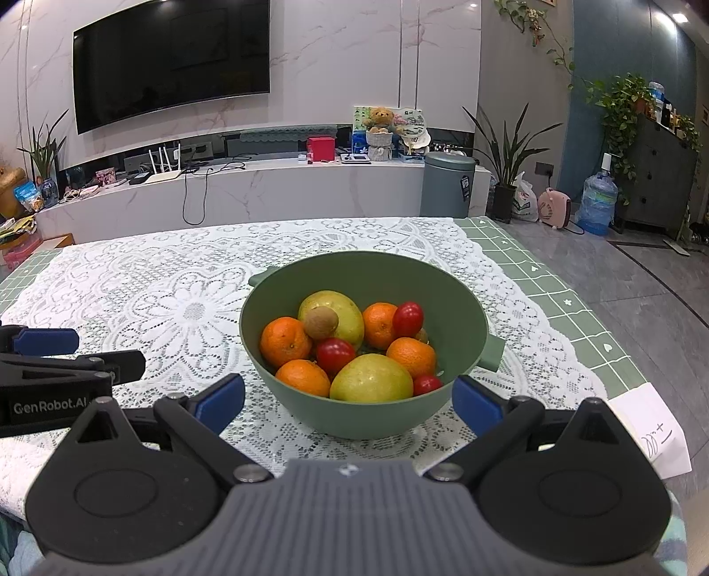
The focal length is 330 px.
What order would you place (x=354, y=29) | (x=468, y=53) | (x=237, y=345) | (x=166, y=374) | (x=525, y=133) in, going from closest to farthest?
(x=166, y=374), (x=237, y=345), (x=354, y=29), (x=468, y=53), (x=525, y=133)

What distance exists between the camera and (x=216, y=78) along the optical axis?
1.335 m

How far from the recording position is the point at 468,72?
1.536m

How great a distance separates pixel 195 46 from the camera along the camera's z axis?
120.2 cm

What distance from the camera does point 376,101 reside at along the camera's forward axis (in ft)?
5.290

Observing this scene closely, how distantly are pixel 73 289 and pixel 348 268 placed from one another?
48.2cm

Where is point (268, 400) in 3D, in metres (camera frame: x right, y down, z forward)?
(-0.072, 0.091, 0.282)

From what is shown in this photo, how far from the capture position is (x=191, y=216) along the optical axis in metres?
1.575

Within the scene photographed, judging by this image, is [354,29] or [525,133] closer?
[354,29]

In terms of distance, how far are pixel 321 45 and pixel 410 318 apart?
176.0 cm

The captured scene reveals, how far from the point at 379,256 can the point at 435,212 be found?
1314 millimetres

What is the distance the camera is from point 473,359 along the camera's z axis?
0.747ft

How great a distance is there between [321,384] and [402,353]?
0.077 metres

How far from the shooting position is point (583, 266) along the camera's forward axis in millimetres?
1416

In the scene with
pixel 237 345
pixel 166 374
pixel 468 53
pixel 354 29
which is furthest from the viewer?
pixel 468 53

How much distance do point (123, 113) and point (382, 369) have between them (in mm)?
1995

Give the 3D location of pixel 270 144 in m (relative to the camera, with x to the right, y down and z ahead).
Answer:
(-0.448, -0.878, 1.716)

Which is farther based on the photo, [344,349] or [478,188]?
[478,188]

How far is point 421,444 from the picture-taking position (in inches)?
9.71

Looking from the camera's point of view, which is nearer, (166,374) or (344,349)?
(344,349)

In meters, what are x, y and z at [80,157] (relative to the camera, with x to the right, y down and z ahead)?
(-1.727, -0.903, 1.463)

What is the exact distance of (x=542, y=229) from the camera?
1790 mm

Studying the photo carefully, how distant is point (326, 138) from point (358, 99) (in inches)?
11.91
